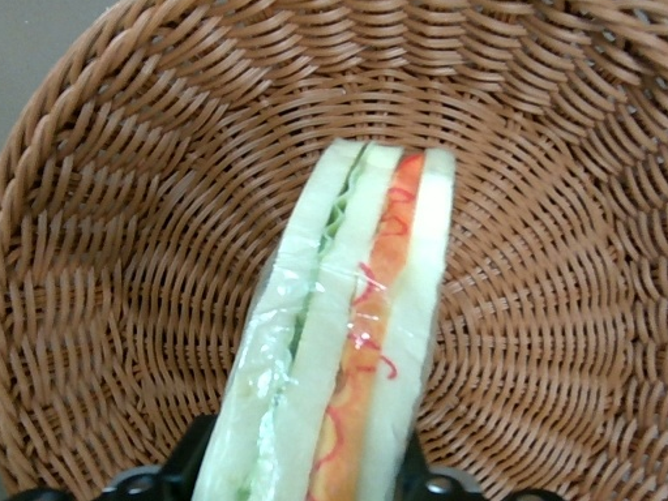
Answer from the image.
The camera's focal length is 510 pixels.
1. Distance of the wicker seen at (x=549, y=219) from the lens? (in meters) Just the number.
0.205
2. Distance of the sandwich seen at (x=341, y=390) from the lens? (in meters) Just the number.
0.133
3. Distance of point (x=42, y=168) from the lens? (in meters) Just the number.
0.177
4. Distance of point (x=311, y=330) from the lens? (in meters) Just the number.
0.142
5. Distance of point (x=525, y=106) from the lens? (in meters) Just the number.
0.197
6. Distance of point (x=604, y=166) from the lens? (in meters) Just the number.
0.195
